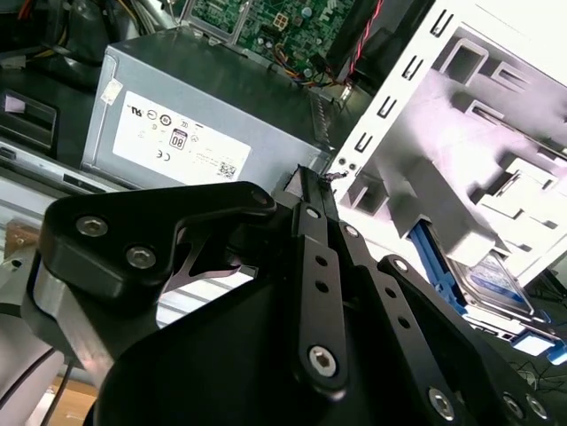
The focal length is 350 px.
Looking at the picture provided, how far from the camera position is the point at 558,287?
3.766 feet

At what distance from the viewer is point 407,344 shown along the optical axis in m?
0.076

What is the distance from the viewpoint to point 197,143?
21.2 centimetres

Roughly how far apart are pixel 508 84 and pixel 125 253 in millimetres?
351

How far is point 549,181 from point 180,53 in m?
0.385

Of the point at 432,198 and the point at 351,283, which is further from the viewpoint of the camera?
the point at 432,198

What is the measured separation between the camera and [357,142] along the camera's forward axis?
7.57 inches

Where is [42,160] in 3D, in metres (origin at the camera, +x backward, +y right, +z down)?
(-0.212, -0.146, -0.031)

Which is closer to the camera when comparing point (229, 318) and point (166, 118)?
point (229, 318)

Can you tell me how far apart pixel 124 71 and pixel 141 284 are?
0.164m

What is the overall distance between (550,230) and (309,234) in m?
0.449

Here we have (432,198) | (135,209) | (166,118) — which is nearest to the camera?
(135,209)

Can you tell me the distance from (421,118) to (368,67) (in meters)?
0.187

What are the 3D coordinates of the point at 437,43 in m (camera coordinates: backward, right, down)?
(-0.165, 0.074, -0.079)

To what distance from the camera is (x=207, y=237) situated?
4.03 inches

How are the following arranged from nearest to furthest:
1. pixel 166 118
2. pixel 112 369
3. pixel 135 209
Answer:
pixel 112 369 < pixel 135 209 < pixel 166 118

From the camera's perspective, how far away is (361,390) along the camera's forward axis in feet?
0.225

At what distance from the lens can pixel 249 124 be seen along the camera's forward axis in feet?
0.674

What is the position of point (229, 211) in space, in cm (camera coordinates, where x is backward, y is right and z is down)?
(-10.2, -1.5, 0.0)

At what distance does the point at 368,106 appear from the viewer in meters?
0.182

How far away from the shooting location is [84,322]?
0.068 meters

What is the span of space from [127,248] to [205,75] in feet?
0.573

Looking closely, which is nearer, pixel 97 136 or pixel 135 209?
pixel 135 209
